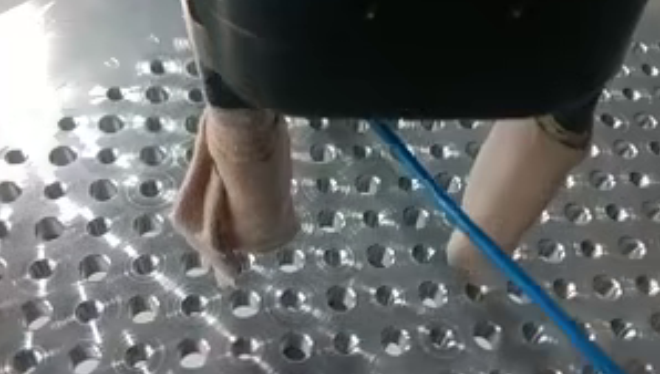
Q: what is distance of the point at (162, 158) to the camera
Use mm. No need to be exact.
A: 227
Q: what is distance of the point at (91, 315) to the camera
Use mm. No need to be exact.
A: 191
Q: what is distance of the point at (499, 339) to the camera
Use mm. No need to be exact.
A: 198
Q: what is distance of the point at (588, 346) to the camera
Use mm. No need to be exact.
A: 195
